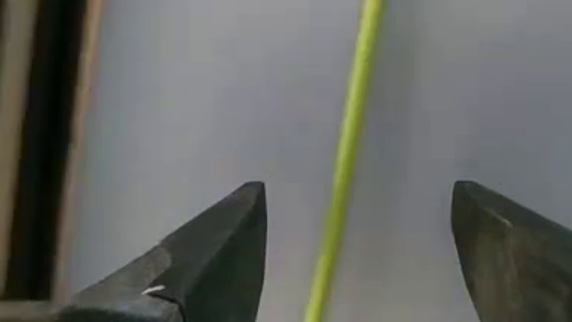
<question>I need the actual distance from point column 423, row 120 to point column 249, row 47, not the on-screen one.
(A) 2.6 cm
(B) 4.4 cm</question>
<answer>(B)</answer>
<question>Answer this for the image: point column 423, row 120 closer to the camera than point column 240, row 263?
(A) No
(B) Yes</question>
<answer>(A)</answer>
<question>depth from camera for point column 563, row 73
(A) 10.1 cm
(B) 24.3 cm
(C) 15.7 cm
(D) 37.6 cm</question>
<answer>(A)</answer>
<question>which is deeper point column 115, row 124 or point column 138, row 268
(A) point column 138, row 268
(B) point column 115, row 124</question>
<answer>(B)</answer>
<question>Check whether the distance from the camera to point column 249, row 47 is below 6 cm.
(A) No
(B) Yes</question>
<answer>(A)</answer>
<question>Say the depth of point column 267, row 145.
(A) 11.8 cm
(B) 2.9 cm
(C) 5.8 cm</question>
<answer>(A)</answer>
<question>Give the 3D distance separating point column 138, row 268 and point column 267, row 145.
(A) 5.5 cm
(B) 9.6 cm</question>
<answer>(A)</answer>
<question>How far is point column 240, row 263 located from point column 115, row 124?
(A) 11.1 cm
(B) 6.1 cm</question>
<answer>(B)</answer>
